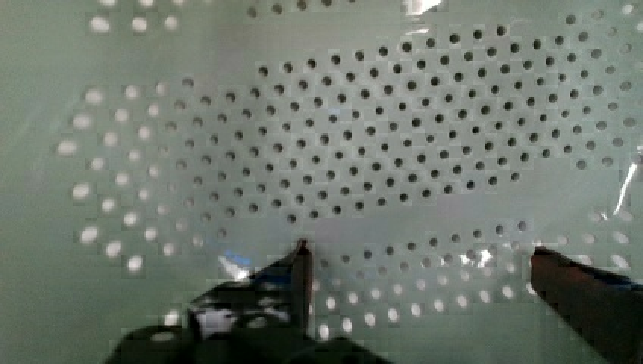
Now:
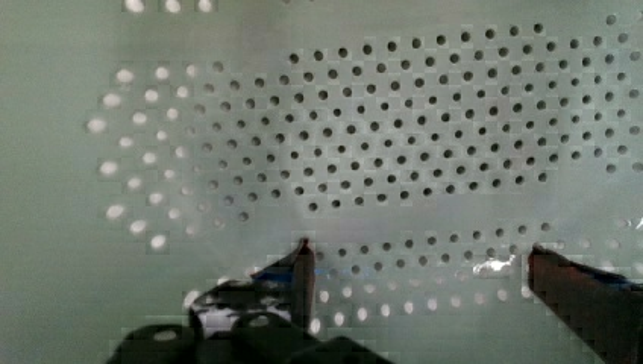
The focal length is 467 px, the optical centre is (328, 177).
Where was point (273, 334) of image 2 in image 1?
on the gripper
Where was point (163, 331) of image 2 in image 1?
on the gripper
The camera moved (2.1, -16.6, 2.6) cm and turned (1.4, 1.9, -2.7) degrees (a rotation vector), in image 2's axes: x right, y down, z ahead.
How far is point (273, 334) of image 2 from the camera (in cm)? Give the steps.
Same point in image 1: it moves with the camera, so can't triangulate
Depth by eye ≈ 9.9 cm
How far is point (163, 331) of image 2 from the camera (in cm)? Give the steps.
Same point in image 1: it moves with the camera, so can't triangulate
Depth by eye ≈ 9.9 cm
